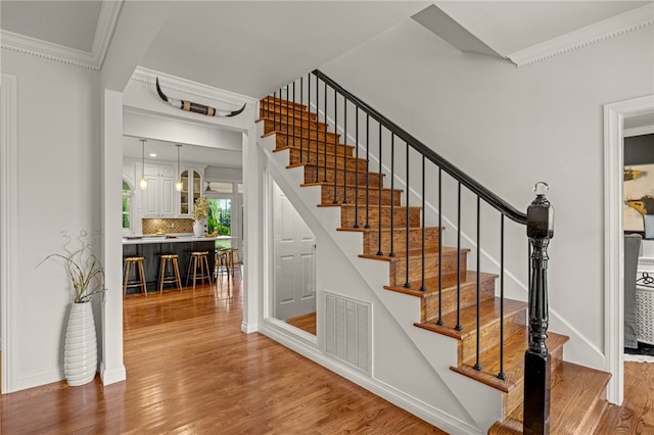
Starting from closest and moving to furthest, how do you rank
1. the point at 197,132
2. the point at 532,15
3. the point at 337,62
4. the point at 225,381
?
the point at 532,15, the point at 225,381, the point at 337,62, the point at 197,132

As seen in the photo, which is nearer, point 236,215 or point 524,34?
point 524,34

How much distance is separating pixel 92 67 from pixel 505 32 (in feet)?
10.7

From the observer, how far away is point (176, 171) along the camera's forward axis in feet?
29.2

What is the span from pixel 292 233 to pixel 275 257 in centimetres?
38

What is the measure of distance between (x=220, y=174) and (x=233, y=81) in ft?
22.2

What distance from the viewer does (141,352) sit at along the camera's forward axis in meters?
3.42

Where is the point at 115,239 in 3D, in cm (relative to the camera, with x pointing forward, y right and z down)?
(286, -172, 18)

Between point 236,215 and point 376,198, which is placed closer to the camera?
point 376,198

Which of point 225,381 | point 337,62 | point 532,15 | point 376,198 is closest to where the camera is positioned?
point 532,15

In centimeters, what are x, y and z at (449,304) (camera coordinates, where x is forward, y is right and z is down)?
(246, 85, 61)

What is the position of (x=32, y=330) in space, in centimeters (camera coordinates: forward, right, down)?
(274, -230, 88)

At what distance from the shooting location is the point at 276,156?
3.64 metres

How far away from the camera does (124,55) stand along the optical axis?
2.25 m

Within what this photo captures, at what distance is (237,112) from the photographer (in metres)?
3.66

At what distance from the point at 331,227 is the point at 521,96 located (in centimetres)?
182

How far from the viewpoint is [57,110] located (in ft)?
9.27

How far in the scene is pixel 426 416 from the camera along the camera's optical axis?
2.29 m

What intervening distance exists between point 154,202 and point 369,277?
7.48m

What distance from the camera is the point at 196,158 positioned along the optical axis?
8.47 m

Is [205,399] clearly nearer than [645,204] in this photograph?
Yes

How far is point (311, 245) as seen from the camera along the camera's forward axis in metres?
3.62

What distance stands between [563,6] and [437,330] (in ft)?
7.00
